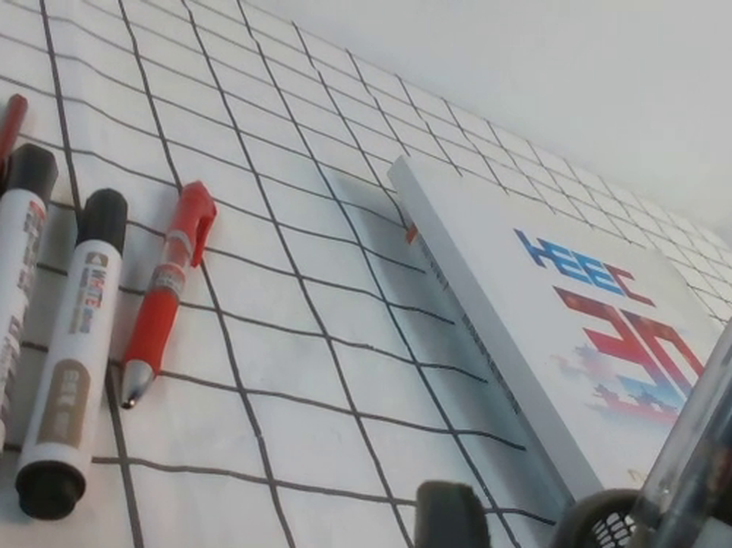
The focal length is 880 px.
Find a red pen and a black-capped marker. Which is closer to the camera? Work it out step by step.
Red pen: pixel (184, 241), depth ≈ 31.9 cm
Black-capped marker: pixel (54, 459), depth ≈ 20.8 cm
Compare the depths: 20.8 < 31.9
Answer: black-capped marker
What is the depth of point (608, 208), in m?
0.75
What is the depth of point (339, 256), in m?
0.40
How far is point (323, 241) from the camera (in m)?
0.41
